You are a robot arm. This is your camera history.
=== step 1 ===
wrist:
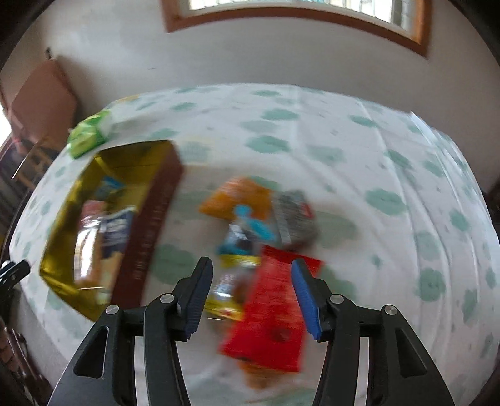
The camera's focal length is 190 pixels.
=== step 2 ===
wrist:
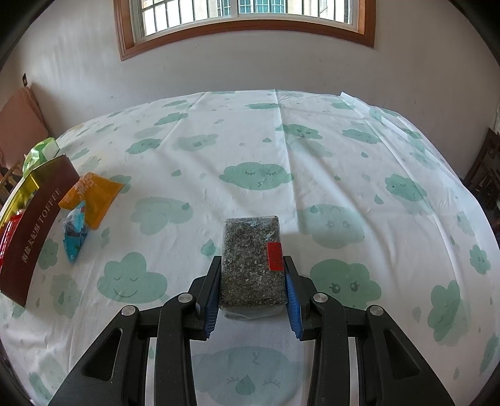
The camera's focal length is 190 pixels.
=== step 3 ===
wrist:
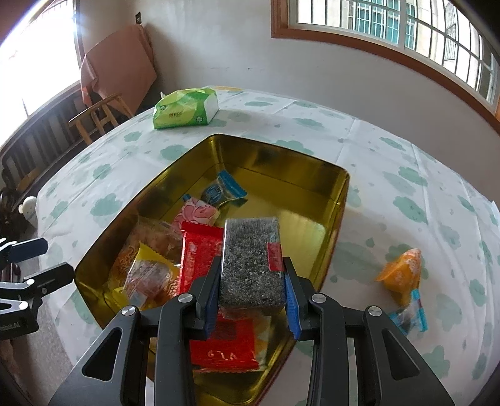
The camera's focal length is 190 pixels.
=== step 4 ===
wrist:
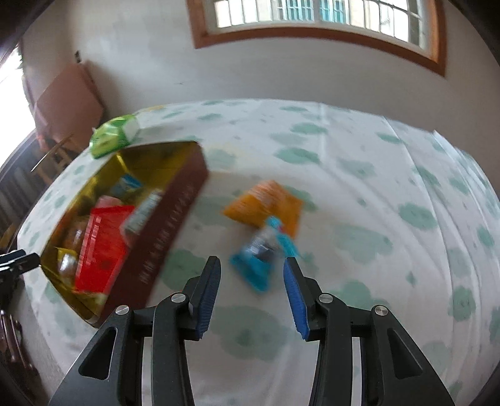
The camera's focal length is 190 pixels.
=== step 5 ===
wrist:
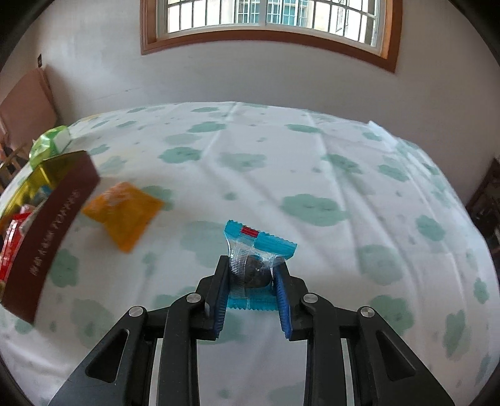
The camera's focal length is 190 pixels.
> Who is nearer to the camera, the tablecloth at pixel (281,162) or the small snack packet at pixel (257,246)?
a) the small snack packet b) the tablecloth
a
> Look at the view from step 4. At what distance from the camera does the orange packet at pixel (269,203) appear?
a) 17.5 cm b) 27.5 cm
a
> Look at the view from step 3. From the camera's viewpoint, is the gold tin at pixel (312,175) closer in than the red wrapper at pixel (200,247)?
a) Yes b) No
b
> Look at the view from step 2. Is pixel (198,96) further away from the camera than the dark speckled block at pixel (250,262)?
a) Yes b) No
a
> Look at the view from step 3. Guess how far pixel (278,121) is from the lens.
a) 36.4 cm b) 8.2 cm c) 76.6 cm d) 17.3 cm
a
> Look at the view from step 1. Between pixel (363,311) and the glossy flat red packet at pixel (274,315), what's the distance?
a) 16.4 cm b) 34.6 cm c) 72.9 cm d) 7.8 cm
d
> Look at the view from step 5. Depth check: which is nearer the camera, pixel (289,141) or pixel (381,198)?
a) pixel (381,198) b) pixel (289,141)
a
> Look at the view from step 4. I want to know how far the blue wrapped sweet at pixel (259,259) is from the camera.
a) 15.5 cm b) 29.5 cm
a
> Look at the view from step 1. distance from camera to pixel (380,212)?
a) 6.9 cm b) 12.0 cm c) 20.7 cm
c
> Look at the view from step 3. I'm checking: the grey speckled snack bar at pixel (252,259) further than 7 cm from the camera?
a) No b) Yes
b
